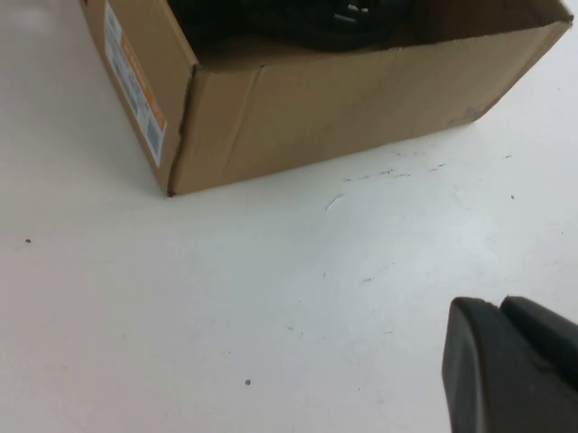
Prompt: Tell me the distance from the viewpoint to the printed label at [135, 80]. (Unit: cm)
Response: 35.7 cm

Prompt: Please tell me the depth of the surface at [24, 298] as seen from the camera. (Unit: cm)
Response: 32.8 cm

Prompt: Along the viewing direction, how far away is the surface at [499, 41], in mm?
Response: 385 mm

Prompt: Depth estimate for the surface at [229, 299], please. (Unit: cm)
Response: 36.6 cm

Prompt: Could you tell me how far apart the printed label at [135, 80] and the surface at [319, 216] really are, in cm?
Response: 16.4 cm

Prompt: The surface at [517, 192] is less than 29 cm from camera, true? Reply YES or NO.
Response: NO

